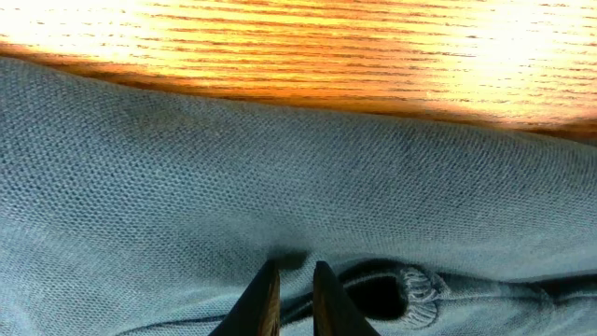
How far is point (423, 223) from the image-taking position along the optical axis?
8.8 cm

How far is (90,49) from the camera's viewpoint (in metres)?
0.09

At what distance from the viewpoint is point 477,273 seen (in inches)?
4.94

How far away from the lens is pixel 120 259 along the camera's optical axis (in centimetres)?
7.8

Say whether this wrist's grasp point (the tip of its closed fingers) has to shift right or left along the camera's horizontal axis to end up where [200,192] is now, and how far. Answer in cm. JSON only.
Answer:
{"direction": "left", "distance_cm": 2.3}

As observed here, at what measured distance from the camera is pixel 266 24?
89 millimetres

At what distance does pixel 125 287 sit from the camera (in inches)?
3.38

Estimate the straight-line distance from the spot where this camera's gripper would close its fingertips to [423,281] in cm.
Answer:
4.6

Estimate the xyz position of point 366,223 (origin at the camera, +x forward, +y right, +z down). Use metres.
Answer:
(0.085, 0.019, 0.015)

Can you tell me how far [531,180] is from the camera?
3.60 inches

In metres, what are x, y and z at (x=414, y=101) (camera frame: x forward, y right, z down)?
(0.107, 0.041, -0.024)

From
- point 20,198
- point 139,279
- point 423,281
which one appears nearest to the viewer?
point 20,198

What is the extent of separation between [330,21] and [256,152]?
0.05 metres

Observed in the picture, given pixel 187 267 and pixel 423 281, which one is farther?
pixel 423 281

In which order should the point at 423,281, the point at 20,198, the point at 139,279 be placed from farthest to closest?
the point at 423,281 > the point at 139,279 > the point at 20,198

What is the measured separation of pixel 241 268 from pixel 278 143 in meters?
0.04

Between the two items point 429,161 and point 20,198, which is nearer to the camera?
point 20,198

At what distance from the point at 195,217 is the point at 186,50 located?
0.163 ft

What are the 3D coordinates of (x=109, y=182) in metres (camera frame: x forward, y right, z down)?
(0.067, -0.042, 0.003)

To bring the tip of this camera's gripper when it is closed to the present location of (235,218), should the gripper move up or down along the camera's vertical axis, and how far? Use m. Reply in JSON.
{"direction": "up", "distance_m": 0.021}

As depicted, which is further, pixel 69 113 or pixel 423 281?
pixel 423 281

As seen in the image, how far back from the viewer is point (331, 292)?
0.07 meters

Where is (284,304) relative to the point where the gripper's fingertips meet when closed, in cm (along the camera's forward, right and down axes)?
(1.5, -0.4, 1.6)

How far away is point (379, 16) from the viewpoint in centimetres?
9.3

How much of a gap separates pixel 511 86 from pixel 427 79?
3.5 centimetres

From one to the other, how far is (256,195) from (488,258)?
0.09 m

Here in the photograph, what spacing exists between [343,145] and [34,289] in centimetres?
9.4
